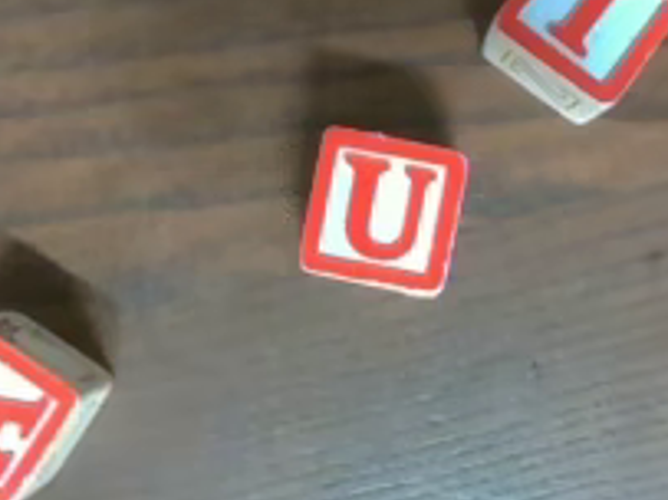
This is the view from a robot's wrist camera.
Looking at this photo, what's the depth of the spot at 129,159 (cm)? 25.0
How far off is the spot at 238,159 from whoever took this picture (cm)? 24.9
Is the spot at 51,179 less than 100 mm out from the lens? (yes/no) No
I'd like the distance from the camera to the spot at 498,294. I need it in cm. 24.7
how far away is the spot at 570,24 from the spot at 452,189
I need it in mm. 41
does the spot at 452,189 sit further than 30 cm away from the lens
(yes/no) No
